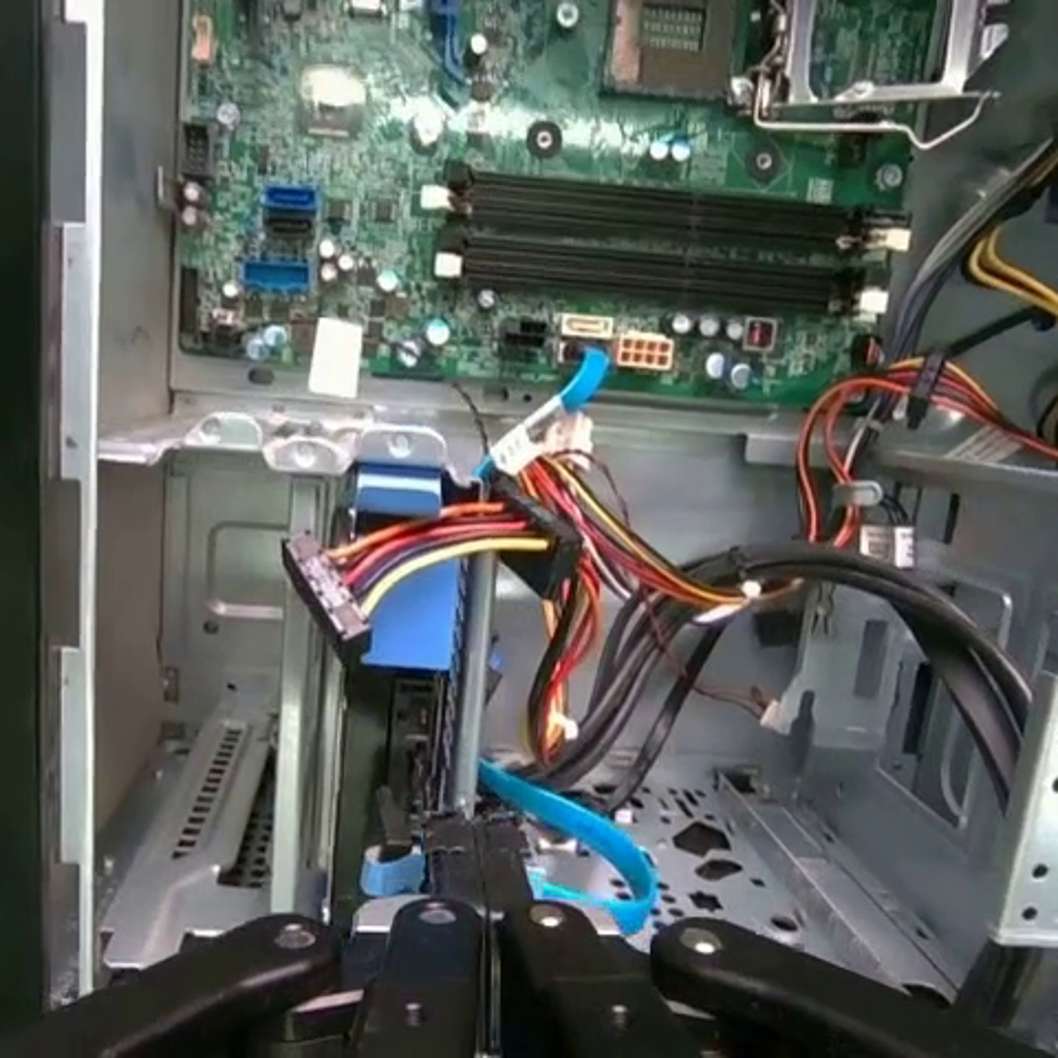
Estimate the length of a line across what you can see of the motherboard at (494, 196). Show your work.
True size ≈ 25.0 cm
Edges: (177, 189), (900, 206)
Size in the image = √((900 - 177)² + (206 - 189)²) = 723 px
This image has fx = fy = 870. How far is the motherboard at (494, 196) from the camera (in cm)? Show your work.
Distance from the camera = focal length × true size / size in the image = 870 × 25.0 / 723 = 30.1 cm
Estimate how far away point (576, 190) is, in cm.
29.6
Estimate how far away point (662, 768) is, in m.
0.355
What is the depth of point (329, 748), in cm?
19.0
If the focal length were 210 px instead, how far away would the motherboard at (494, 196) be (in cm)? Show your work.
Distance from the camera = focal length × true size / size in the image = 210 × 25.0 / 723 = 7.3 cm
